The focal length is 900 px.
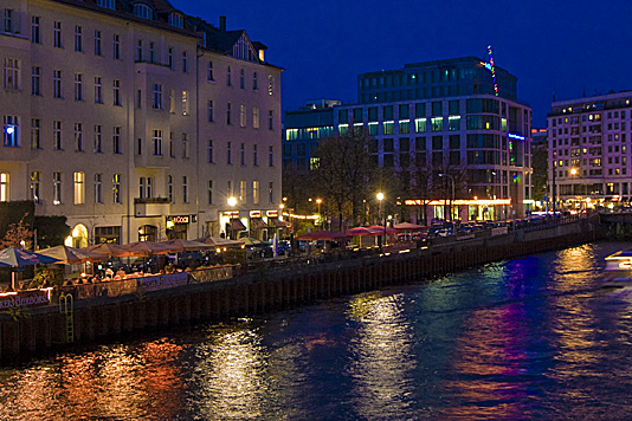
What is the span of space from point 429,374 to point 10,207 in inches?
1163

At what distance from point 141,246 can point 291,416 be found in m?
23.5

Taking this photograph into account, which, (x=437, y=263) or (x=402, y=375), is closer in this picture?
(x=402, y=375)

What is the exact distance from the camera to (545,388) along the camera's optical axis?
116 feet

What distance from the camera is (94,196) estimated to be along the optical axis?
62735 millimetres

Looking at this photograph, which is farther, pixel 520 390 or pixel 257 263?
pixel 257 263

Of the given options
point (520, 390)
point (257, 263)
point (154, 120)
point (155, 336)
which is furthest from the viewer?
point (154, 120)

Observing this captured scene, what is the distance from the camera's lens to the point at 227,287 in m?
52.6

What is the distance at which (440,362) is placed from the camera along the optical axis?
40180mm

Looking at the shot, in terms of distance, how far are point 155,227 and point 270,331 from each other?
2329 cm

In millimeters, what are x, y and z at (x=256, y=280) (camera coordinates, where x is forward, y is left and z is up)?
(55377, 3643, -4270)

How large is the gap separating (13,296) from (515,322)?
89.8 ft

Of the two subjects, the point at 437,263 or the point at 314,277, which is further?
the point at 437,263

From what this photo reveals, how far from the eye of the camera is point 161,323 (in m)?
47.3

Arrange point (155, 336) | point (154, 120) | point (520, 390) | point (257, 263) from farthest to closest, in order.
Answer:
point (154, 120), point (257, 263), point (155, 336), point (520, 390)

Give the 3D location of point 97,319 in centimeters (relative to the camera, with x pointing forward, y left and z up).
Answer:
(4351, 1043, -521)

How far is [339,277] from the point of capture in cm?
6434

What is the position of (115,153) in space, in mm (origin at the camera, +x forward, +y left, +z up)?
(65062, 14477, 4147)

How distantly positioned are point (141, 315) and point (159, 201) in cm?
2286

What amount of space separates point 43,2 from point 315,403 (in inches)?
1473

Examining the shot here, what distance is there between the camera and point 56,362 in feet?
128

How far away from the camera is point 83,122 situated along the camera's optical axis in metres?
62.3

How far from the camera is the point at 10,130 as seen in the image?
182 feet
